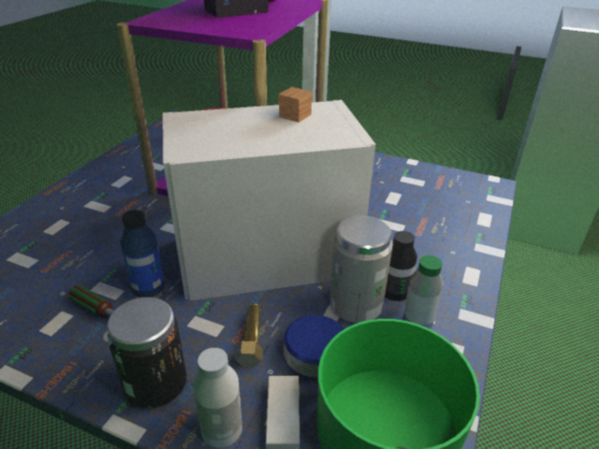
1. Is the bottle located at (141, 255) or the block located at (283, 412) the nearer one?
the block
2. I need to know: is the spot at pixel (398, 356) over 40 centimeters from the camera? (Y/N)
Y
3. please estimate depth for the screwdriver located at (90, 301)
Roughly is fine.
72 centimeters
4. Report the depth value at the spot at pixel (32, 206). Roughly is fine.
96 centimeters
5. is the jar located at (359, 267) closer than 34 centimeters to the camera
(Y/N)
N
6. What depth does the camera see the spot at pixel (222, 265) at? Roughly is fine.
73 centimeters
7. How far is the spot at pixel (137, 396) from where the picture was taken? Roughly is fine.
59 centimeters
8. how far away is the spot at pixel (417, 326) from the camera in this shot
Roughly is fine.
59 centimeters
